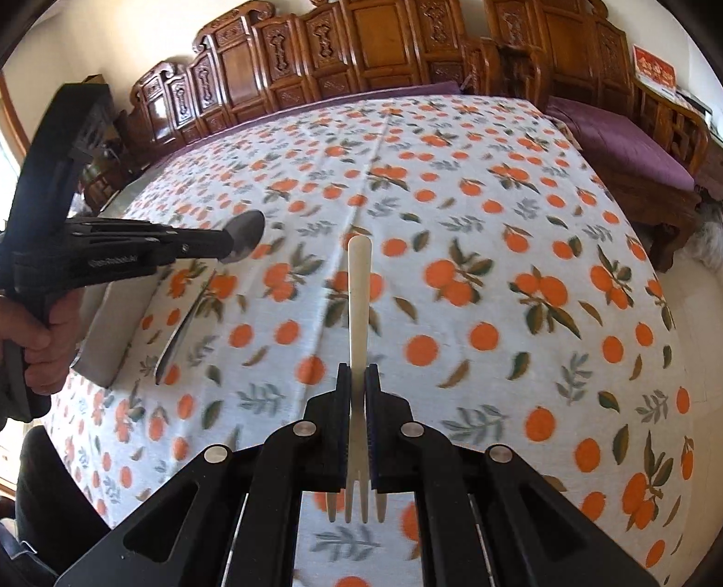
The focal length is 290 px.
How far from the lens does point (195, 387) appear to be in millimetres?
190

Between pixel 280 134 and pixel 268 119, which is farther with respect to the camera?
pixel 268 119

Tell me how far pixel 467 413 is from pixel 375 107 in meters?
0.565

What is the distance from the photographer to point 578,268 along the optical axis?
0.181m

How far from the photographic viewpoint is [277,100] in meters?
1.098

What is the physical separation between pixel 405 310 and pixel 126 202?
36.62 inches

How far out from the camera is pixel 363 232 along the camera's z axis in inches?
9.90

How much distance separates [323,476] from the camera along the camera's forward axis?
0.212ft

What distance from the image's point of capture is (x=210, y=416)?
173 millimetres

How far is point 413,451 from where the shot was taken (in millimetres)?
71

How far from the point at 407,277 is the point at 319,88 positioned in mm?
1253

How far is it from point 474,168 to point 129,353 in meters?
0.440

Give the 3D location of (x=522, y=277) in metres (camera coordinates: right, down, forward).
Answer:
(0.120, -0.013, 0.188)

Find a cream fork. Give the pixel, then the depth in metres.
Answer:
(359, 315), 0.132 metres

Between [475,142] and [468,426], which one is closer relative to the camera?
[468,426]

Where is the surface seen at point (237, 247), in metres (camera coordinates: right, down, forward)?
(-0.088, -0.034, 0.187)

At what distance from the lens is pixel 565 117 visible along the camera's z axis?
538mm

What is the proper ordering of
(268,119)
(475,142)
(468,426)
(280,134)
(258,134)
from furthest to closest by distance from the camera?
1. (268,119)
2. (258,134)
3. (280,134)
4. (475,142)
5. (468,426)
